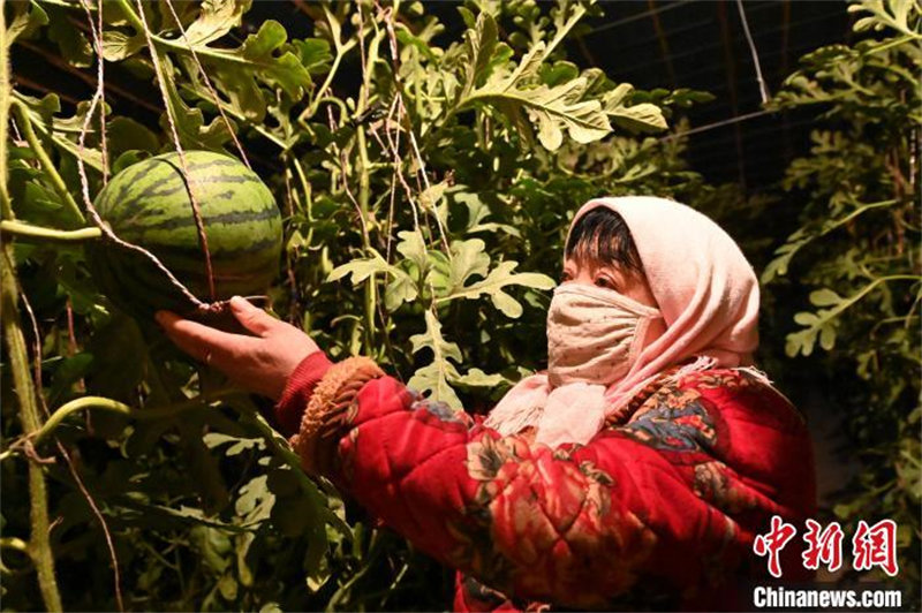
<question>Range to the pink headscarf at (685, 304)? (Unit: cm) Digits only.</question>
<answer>142.0</answer>
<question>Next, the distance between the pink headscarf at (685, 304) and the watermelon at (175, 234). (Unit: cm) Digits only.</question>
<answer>56.8</answer>
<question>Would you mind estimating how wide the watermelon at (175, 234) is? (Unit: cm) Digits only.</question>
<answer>20.4</answer>
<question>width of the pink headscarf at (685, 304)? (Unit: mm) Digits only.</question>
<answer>316</answer>
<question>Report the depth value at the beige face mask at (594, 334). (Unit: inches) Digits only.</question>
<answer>57.0</answer>
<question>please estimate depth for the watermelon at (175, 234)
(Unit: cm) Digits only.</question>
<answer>127.9</answer>
